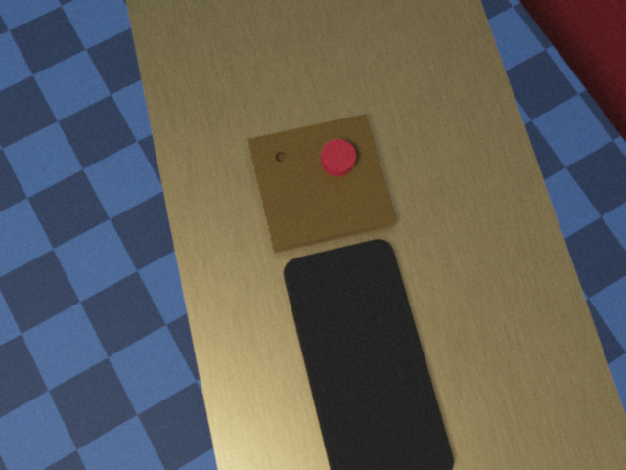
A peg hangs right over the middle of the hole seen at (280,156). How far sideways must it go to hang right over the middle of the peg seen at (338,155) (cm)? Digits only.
3.8
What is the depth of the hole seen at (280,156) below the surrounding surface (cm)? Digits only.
0.4
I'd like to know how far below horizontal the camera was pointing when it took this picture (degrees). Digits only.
74
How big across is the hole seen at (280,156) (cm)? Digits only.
0.7
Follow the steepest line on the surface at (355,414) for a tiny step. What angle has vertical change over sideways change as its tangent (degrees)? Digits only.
0
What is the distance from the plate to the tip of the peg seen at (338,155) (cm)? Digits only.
0.9
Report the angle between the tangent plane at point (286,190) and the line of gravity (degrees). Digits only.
90
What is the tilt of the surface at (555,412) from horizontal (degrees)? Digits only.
0
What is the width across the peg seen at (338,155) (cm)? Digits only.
2.3
